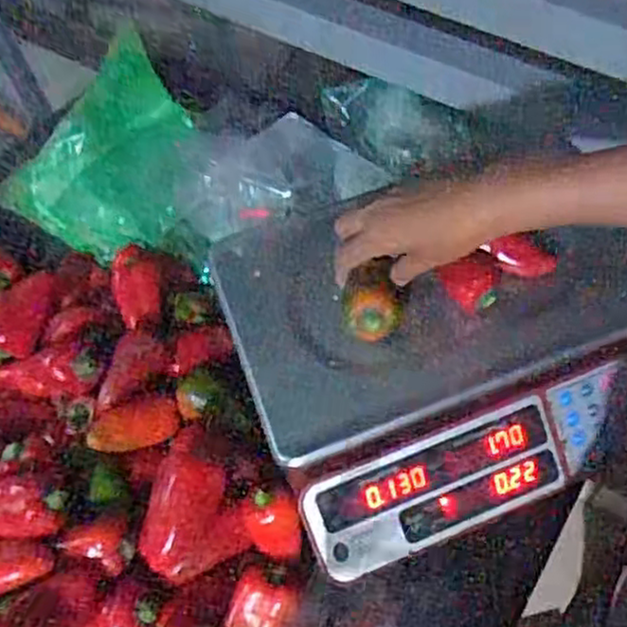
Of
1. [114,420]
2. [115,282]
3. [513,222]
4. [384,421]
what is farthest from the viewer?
[115,282]

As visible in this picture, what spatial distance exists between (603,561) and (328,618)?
23.0 centimetres

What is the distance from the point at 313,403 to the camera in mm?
555

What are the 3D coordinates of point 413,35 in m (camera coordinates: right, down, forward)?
(0.106, -0.285, 0.739)

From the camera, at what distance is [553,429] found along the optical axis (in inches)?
21.91

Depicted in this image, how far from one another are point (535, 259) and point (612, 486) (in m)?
0.20

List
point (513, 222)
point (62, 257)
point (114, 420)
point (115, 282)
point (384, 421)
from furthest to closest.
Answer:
point (62, 257)
point (115, 282)
point (114, 420)
point (384, 421)
point (513, 222)

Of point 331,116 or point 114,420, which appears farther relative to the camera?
point 331,116

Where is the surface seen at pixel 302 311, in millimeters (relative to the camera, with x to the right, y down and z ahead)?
(-5, -2, 592)

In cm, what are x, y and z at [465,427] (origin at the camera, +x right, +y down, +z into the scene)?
(12.2, 9.1, 55.2)

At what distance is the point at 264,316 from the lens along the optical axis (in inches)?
23.61

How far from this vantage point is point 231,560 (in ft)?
1.84

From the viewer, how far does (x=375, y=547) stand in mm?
547

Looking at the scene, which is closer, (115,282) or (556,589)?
(556,589)

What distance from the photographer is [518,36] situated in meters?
0.65

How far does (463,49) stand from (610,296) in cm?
31.9

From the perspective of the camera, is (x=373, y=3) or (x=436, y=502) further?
(x=373, y=3)

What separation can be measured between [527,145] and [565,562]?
17.32 inches

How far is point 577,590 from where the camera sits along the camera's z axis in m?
0.55

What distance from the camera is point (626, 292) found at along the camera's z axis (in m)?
0.56

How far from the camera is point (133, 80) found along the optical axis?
815 mm

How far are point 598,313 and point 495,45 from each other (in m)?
0.32

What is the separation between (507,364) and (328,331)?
145mm
